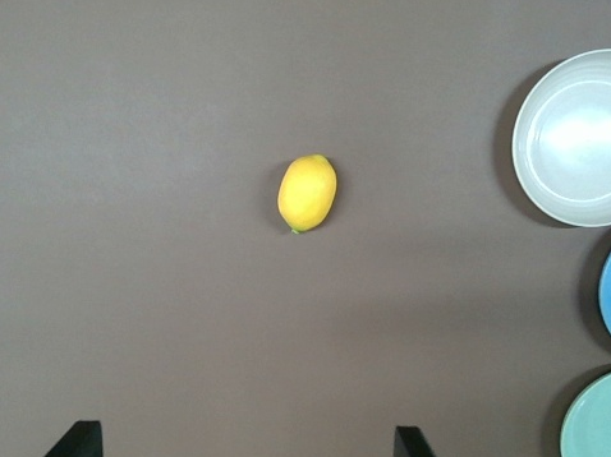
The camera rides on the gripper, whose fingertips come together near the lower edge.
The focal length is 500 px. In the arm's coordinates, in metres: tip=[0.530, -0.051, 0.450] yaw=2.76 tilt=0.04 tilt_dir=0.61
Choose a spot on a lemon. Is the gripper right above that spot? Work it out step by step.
Lemon: pixel (308, 181)
Where the gripper would land: (280, 267)
Error right in the picture: about 0.034 m
Error up in the picture: about 0.102 m
Picture right, in the arm's axes = (cos(yaw), sin(yaw)) = (cos(2.76), sin(2.76)) = (-0.928, 0.372)
Picture up, in the arm's axes = (-sin(yaw), cos(yaw)) = (-0.372, -0.928)
Move = error right * picture right + error up * picture up = 0.034 * (-0.928, 0.372) + 0.102 * (-0.372, -0.928) = (-0.069, -0.082) m
New position = tip + move = (0.530, -0.051) + (-0.069, -0.082) = (0.461, -0.133) m
Length of the move = sqrt((-0.069)^2 + (-0.082)^2) = 0.107 m
Lined up (within 0.02 m)? 0.107 >= 0.02, so no
